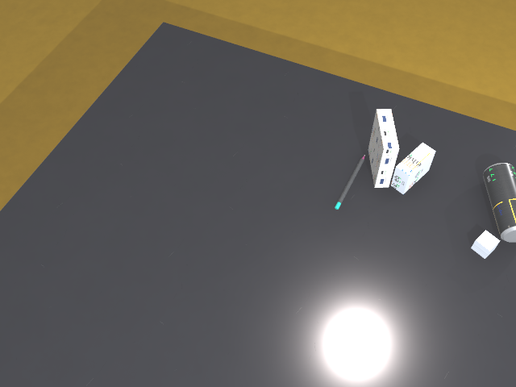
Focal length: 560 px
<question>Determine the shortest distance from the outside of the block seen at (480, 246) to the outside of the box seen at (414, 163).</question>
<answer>~14.7 cm</answer>
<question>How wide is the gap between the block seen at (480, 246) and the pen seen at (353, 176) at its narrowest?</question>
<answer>~22.9 cm</answer>
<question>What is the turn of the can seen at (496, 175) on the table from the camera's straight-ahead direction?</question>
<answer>~2 deg</answer>
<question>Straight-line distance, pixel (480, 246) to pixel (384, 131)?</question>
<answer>~24.7 cm</answer>
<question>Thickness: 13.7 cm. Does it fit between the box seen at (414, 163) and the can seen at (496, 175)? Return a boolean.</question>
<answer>false</answer>
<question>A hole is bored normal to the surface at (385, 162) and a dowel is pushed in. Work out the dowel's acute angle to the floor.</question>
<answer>~0 deg</answer>
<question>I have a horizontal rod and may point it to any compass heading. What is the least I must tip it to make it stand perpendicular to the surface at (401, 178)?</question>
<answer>~0 deg</answer>
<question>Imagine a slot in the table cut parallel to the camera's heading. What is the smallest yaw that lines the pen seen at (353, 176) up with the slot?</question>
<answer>~31 deg</answer>
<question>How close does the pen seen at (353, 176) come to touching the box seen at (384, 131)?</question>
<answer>~0.8 cm</answer>
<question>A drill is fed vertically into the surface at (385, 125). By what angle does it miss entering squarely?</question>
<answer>~0 deg</answer>
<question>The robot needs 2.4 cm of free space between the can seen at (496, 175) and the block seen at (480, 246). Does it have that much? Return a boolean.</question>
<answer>false</answer>
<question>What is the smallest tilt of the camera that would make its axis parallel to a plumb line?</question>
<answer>~34 deg</answer>
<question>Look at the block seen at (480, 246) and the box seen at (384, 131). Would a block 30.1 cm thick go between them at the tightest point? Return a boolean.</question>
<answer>false</answer>
